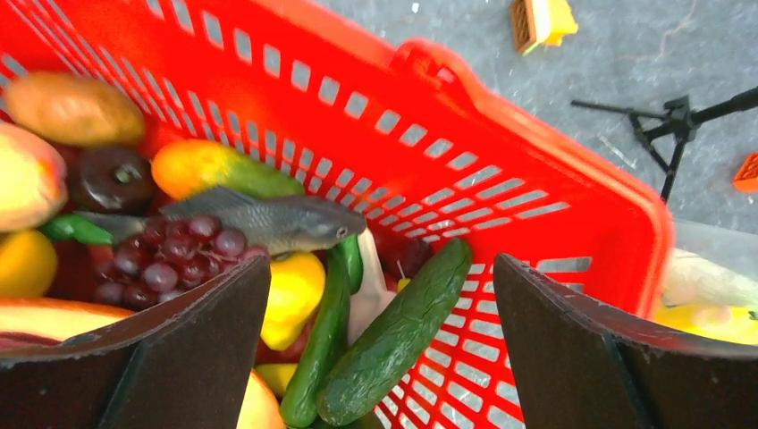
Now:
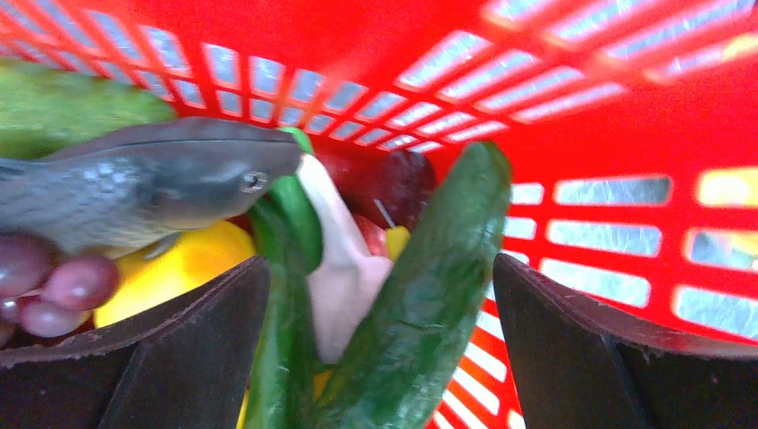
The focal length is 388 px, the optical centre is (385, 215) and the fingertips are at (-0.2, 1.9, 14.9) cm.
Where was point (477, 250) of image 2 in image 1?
[446, 290]
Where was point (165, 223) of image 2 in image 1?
[296, 243]
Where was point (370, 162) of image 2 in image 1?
[398, 241]
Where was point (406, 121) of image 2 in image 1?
[421, 220]
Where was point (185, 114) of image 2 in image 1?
[308, 193]
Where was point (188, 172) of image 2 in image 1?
[314, 220]
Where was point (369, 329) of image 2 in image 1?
[382, 318]
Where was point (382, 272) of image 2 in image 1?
[392, 298]
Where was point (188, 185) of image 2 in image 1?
[312, 226]
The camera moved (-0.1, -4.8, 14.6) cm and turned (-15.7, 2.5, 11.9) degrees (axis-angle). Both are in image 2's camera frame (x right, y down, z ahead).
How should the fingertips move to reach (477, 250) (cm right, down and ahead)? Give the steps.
Match in image 1: (446, 290)
Lens distortion: small
Without the rotation = (446, 290) rotated by (15.7, -2.5, -11.9) degrees = (431, 171)
Shift in y = 171 - 250 = -79 px
Pixels from centre = 171 - 215 = -44 px
Depth = (focal length · move down - pixels from centre · move ahead) / shift = (388 · (-4.8) - (-44) · 14.6) / (-79) = (-1862.4 - (-642.4)) / (-79) = -1220 / (-79) = 15.4 cm
Right of the camera = (x - centre x) · depth / focal length = (477 - 385) · 15.4 / 388 = 3.7 cm
Down from the camera = (y - centre y) · depth / focal length = (250 - 215) · 15.4 / 388 = 1.4 cm
Offset = (right, down, depth) - fingertips = (3.7, 1.4, 15.4) - (-0.2, 1.9, 14.9) = (3.9, -0.5, 0.5) cm
Is that point where the fingertips would close? maybe
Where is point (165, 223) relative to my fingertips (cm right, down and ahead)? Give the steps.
Match in image 1: (296, 243)
Lens distortion: small
Without the rotation = (296, 243) rotated by (15.7, -2.5, -11.9) degrees = (274, 156)
Shift in x = 274 - 165 = 109 px
Pixels from centre = 274 - 385 = -111 px
Depth = (focal length · move right - pixels from centre · move ahead) / shift = (388 · (-0.1) - (-111) · 14.6) / 109 = (-38.8 - (-1620.6)) / 109 = 1581.8 / 109 = 14.5 cm
Right of the camera = (x - centre x) · depth / focal length = (165 - 385) · 14.5 / 388 = -8.2 cm
Down from the camera = (y - centre y) · depth / focal length = (223 - 215) · 14.5 / 388 = 0.3 cm
Offset = (right, down, depth) - fingertips = (-8.2, 0.3, 14.5) - (-0.2, 1.9, 14.9) = (-8.0, -1.6, -0.4) cm
Is that point where the fingertips would close? no
